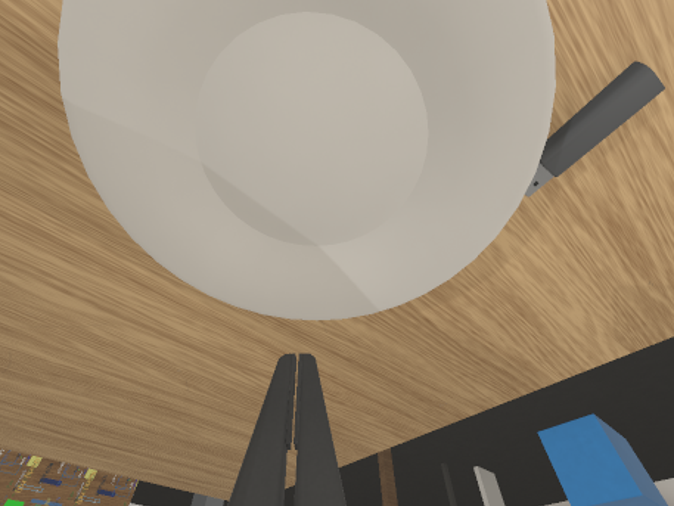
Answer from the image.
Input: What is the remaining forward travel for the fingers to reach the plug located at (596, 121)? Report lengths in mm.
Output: 61
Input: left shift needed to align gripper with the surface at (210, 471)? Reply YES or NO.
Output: YES
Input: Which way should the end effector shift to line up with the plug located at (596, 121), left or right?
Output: right
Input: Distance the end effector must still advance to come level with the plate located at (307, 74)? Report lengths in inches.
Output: 2.7
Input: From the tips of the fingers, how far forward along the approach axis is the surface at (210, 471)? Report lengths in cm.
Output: 8.1
